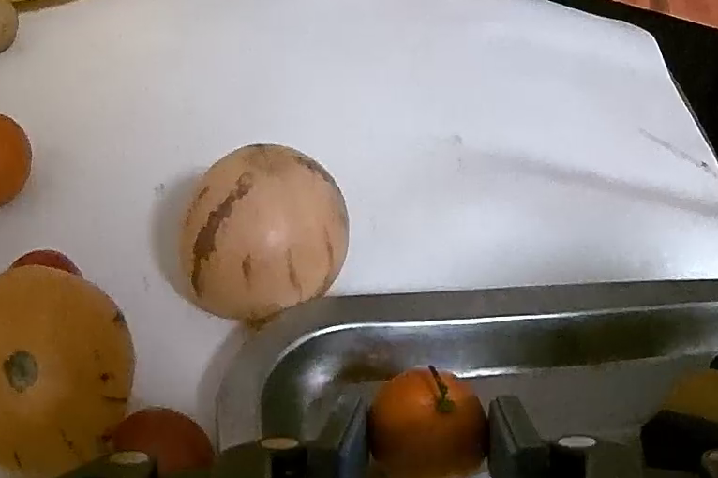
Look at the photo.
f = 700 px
Want the grey calyx at 18,370 closer to the image centre? Push it from which side, right or left? left
Packing a shelf left to right in the order shown in the photo, does the pale striped round melon at 264,233 go in before or after the grey calyx at 18,370? after
A puck slides from the shallow rectangular metal tray at 516,322 horizontally toward the left border of the image. Will it go over the image's central vertical line? yes
On a centred gripper, which side is a bumper pad against the shallow rectangular metal tray at 516,322 least needed, left or right? left
Seen from the reverse side of a transparent slide of this photo, which side of the pale striped round melon at 264,233 is the short stem at 440,387 on: right or left? left
